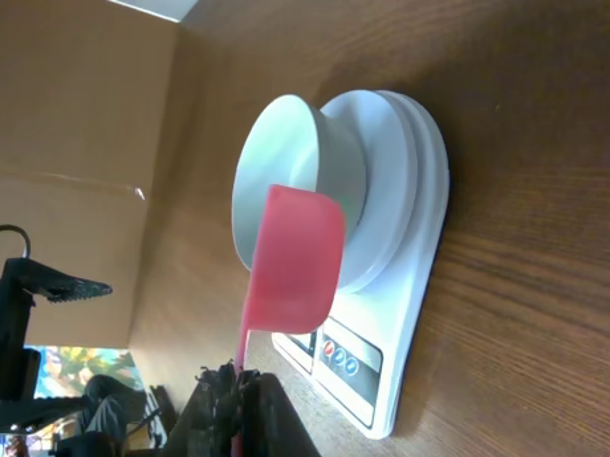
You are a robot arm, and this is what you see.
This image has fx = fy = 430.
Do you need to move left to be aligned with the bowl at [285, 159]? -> No.
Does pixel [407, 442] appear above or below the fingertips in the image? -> Below.
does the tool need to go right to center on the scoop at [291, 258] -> Yes.
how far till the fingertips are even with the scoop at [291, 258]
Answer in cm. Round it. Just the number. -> 3
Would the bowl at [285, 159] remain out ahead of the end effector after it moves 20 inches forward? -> No.
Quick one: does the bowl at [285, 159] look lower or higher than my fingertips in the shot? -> Higher.
